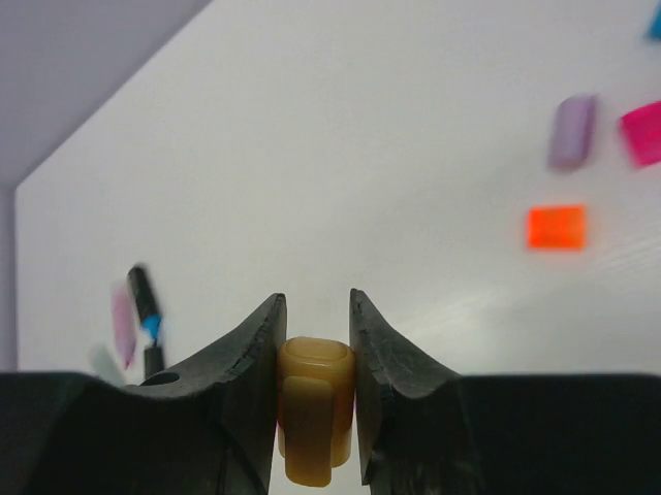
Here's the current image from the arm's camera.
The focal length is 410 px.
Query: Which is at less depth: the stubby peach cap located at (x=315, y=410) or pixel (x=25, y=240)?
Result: the stubby peach cap located at (x=315, y=410)
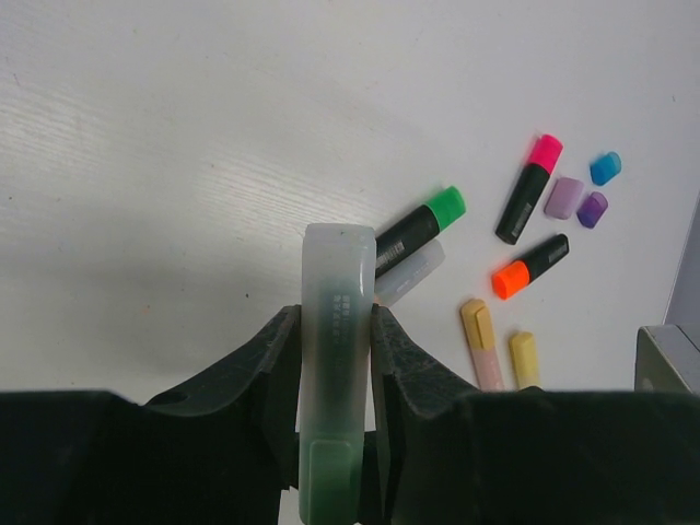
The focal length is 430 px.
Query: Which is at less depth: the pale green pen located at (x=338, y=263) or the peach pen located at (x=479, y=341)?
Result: the pale green pen
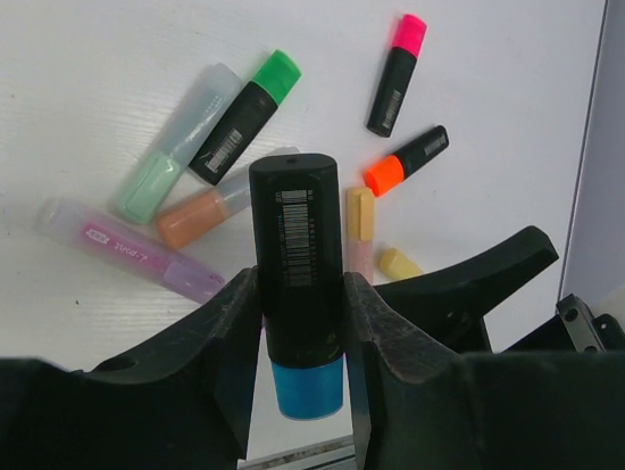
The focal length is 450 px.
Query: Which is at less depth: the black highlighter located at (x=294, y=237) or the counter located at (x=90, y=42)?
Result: the black highlighter
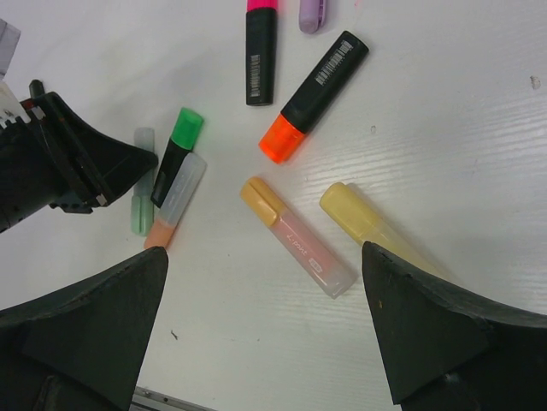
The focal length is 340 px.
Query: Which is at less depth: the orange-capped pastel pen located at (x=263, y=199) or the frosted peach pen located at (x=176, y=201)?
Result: the orange-capped pastel pen
